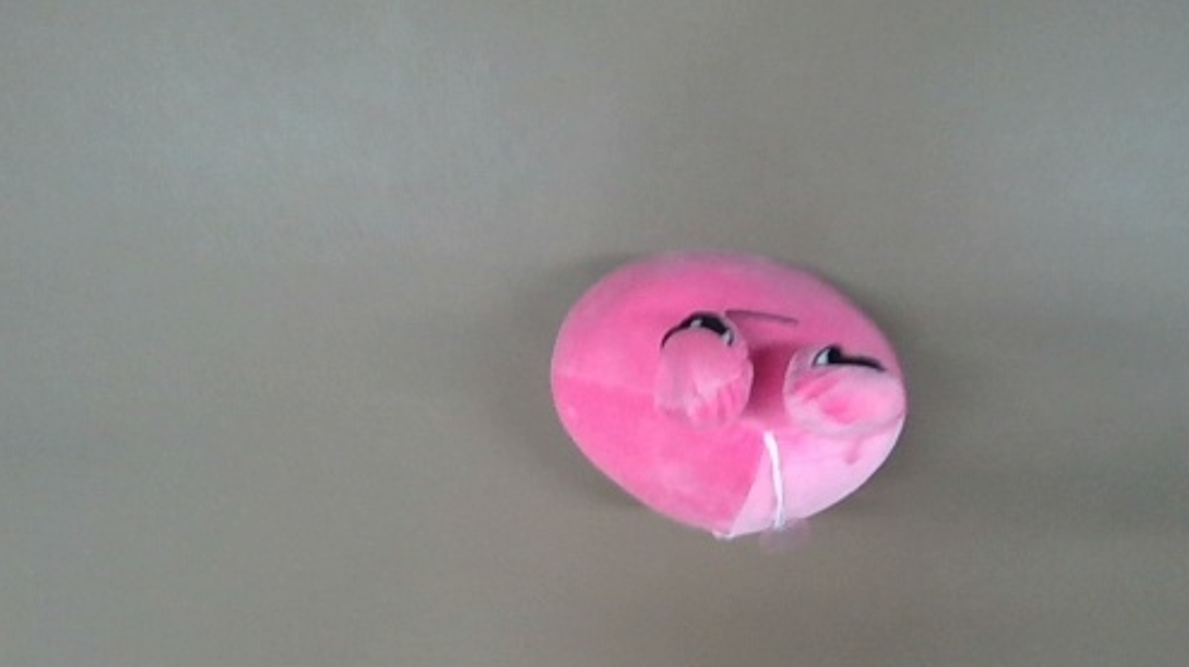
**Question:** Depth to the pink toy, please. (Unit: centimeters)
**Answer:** About 39.2cm

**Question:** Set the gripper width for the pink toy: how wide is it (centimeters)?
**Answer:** About 16.8cm

